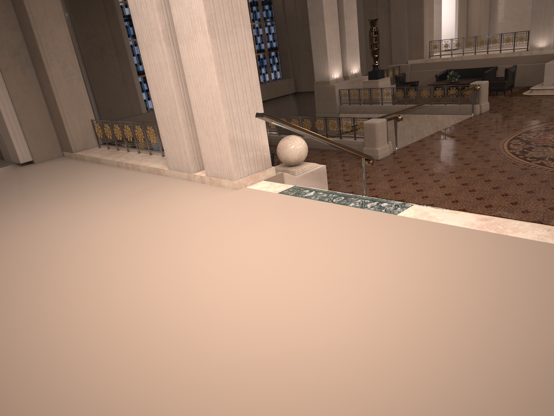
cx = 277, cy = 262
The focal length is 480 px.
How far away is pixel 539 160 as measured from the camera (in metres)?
8.95

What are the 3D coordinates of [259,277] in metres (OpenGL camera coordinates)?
(-0.15, -0.12, -4.11)

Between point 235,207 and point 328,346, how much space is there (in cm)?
321

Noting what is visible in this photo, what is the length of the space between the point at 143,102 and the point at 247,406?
61.4 feet

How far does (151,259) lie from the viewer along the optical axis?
4790 mm

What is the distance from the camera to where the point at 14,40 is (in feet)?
32.4

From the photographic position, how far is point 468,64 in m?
17.4

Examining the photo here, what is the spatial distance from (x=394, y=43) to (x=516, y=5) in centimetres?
620

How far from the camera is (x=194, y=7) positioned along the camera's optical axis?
5.73 metres

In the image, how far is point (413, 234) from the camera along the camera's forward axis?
175 inches

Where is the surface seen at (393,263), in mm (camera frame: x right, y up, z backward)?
(974, -6, -3981)

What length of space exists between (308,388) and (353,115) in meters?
14.9

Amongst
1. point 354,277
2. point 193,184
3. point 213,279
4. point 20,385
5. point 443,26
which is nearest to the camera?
point 20,385

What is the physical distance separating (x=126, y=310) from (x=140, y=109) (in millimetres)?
17044

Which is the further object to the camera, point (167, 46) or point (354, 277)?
point (167, 46)

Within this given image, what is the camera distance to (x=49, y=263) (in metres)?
5.10

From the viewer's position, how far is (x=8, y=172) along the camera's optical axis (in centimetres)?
1023

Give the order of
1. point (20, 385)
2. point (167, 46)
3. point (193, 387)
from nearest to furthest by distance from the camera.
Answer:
point (193, 387) → point (20, 385) → point (167, 46)

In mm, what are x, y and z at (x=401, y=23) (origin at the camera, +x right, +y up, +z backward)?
(4911, 9409, -18769)

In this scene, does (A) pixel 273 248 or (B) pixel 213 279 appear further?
(A) pixel 273 248

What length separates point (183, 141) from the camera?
709 cm

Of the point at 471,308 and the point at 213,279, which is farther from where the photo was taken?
the point at 213,279

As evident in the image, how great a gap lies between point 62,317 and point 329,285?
222cm
